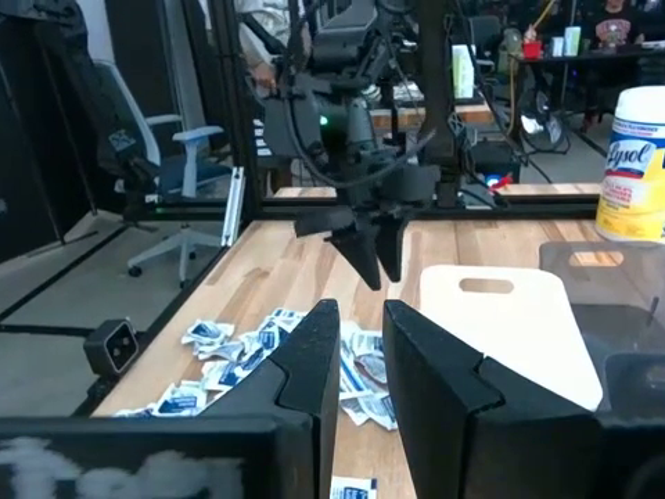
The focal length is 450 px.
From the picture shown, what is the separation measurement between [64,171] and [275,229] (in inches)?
107.41

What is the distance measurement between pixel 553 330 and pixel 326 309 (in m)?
0.345

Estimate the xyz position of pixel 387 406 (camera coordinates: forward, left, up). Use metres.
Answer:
(0.413, -0.050, -0.144)

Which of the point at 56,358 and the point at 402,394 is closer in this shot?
the point at 402,394

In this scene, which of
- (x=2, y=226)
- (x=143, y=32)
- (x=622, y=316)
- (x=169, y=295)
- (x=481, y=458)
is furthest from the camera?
(x=143, y=32)

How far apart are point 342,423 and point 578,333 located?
8.47 inches

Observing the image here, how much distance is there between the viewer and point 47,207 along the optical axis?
2.763m

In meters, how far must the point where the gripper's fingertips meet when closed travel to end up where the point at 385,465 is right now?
0.301

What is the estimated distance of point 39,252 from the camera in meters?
2.782

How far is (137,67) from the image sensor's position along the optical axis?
3.350 meters

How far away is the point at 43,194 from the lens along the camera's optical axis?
107.21 inches

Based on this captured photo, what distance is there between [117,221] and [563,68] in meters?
3.841

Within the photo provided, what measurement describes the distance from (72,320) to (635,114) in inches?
88.20

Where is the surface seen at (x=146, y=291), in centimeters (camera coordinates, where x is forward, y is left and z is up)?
(226.2, 94.2, -21.3)

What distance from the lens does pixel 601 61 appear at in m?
3.831

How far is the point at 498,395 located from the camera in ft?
0.210

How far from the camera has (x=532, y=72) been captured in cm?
387.6

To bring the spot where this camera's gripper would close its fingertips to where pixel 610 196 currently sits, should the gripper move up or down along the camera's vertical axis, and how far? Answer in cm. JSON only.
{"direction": "up", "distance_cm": 9.7}

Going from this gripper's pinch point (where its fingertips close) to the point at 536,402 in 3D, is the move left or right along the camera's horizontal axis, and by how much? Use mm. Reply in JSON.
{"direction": "right", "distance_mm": 19}

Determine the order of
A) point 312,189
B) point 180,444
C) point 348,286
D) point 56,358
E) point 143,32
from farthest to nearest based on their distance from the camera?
point 143,32 > point 56,358 > point 312,189 > point 348,286 > point 180,444

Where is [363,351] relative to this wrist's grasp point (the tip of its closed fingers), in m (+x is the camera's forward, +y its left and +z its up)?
(0.375, -0.024, -0.091)

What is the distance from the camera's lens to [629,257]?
51.3 cm

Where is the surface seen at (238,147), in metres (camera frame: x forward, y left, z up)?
(0.793, 0.165, 0.180)

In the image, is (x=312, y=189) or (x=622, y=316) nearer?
(x=622, y=316)

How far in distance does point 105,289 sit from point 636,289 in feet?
7.740

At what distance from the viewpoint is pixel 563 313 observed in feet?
1.309
